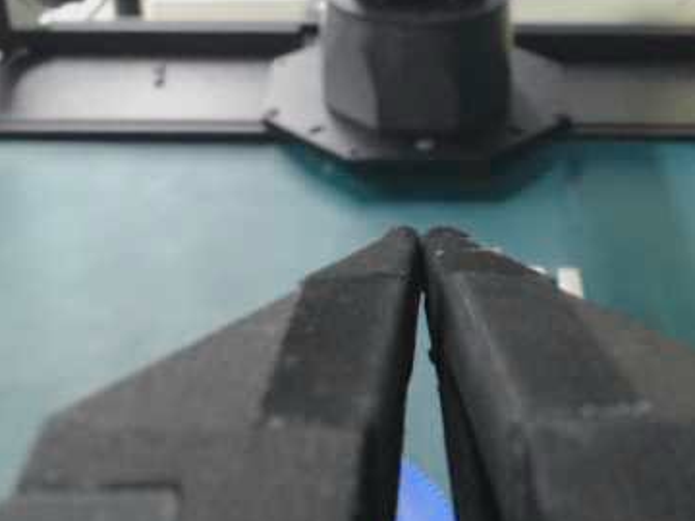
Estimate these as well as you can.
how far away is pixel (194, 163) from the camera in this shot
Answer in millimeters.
766 millimeters

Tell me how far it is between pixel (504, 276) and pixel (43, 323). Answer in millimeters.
523 millimeters

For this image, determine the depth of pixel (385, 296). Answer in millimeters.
125 millimeters

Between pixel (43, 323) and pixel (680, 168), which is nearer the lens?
pixel (43, 323)

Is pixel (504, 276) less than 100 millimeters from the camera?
no

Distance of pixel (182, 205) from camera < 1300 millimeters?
yes

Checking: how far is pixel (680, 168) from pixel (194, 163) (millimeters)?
297 millimeters

